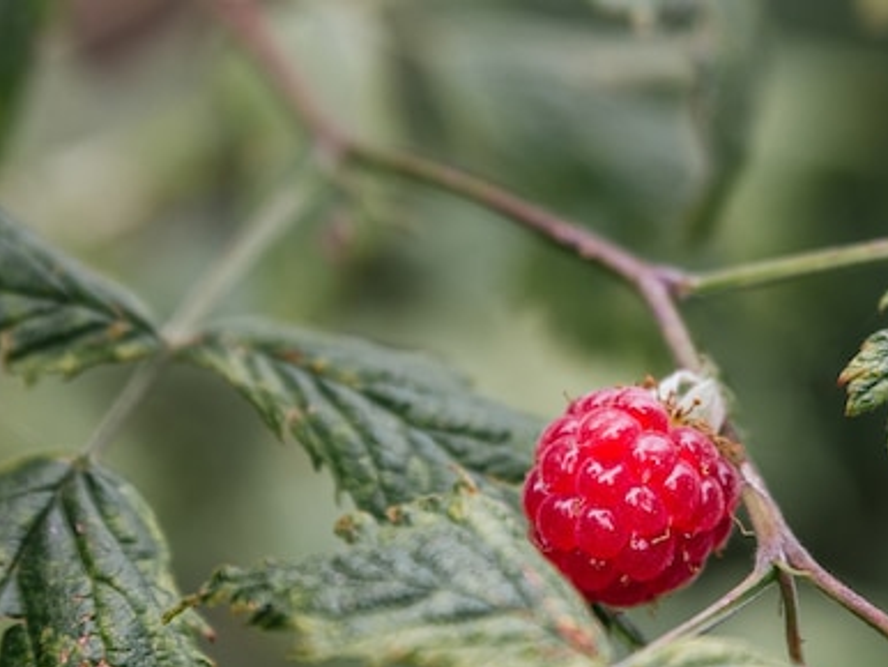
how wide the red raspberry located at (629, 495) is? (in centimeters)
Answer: Roughly 1.7 cm
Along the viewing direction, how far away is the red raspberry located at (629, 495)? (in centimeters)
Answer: Roughly 20.2 cm
